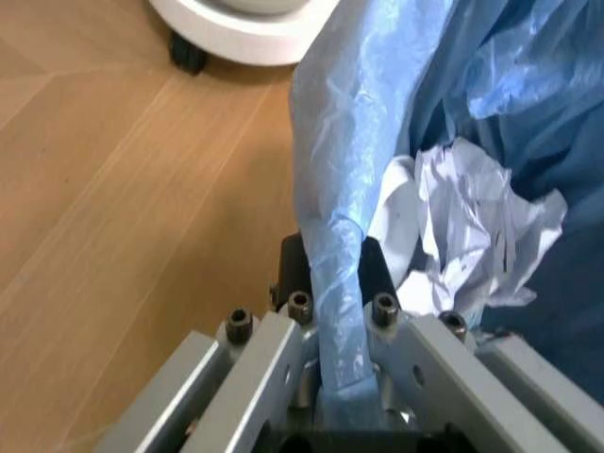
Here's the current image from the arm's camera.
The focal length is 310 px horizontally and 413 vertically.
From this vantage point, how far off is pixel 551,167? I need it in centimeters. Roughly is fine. 18
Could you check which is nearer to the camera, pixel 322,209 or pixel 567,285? pixel 322,209
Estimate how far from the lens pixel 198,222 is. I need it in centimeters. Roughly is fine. 43
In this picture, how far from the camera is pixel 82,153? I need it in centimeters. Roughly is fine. 43
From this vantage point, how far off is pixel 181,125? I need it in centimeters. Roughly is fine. 47
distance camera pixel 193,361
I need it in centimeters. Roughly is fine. 8
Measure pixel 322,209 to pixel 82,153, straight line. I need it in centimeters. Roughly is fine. 46
